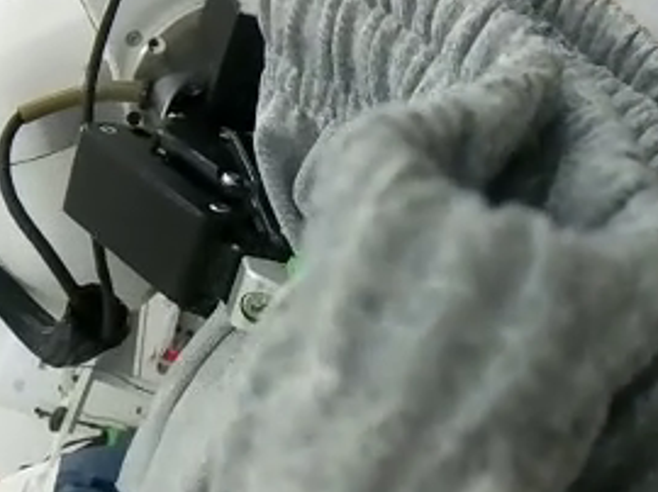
camera to the spot at pixel (522,483) distance pls
[cm] A rough figure will do. Don't use digits.
seven centimetres

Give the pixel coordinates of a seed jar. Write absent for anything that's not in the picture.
absent

Need depth of the grey cloth near (627,437) from the camera. [cm] A rough figure will do. Don't use digits. Write absent for anything that's not in the picture.
eight centimetres

